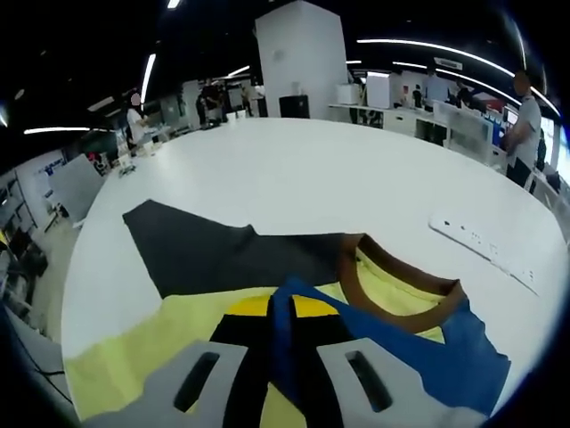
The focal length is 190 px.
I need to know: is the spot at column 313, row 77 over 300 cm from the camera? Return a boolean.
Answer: False
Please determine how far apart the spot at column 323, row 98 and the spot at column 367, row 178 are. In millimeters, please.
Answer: 2624 mm.
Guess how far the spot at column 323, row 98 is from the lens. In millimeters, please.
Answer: 2343 mm.
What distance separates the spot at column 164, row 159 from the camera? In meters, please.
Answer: 0.723 m.
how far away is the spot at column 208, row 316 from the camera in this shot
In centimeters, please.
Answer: 14.7 cm.
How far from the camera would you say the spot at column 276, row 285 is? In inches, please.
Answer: 6.8 in.
